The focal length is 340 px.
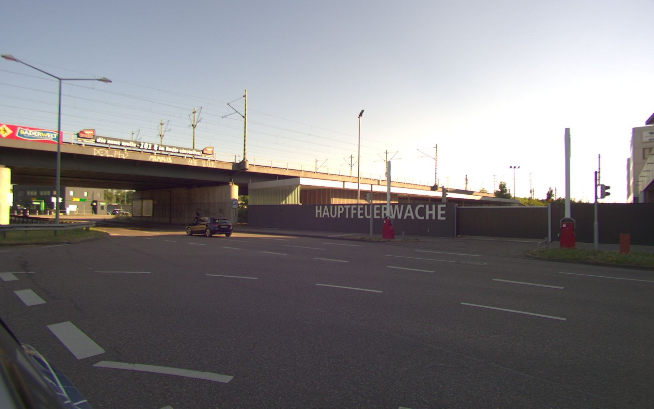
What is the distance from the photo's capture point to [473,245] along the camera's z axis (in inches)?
730

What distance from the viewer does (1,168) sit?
2695 centimetres

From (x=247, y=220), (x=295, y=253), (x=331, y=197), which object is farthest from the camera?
(x=247, y=220)

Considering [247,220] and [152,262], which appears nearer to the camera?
[152,262]

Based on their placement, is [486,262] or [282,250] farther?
[282,250]

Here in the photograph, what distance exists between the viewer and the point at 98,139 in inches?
1169

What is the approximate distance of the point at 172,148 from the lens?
33.9 metres

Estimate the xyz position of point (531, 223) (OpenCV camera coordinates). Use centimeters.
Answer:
(1270, 119, 2055)

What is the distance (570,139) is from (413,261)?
399 inches

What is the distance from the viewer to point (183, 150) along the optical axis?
34.6 m

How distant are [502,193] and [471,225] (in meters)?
64.8

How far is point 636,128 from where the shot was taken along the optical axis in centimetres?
7569

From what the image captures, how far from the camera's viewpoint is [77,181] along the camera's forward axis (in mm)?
38844

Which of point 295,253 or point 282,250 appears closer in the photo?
point 295,253

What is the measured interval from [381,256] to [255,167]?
29332mm

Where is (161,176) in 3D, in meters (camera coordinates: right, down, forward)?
(-16.63, -2.71, 35.35)

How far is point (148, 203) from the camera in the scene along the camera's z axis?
5256 centimetres

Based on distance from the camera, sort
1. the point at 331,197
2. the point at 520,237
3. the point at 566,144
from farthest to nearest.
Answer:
the point at 331,197 → the point at 520,237 → the point at 566,144

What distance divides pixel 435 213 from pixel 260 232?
15.1 metres

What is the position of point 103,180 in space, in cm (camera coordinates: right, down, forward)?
(-2566, -260, 3992)

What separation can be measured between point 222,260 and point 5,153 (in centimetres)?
2784

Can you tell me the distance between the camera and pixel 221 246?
17.5 meters

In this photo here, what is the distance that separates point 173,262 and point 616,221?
21.5 metres
